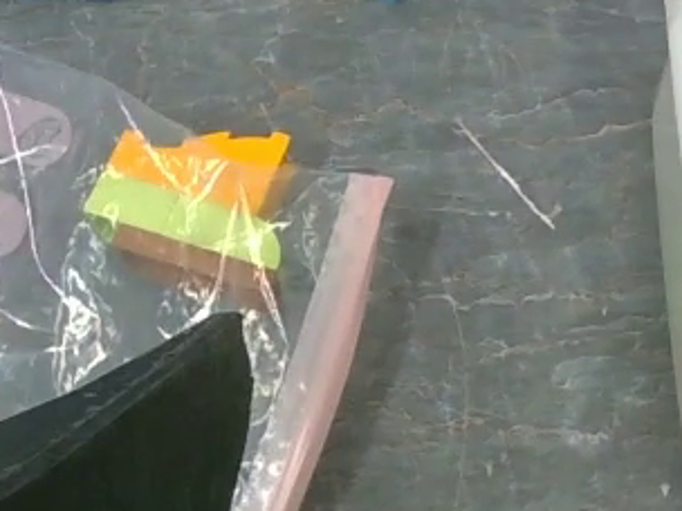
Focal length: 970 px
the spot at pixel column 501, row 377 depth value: 40.3 centimeters
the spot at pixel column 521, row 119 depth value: 44.6 centimeters
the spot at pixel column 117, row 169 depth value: 41.0 centimeters
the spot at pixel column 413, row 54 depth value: 46.0 centimeters
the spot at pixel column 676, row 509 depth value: 37.9 centimeters
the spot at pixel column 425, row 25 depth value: 46.6 centimeters
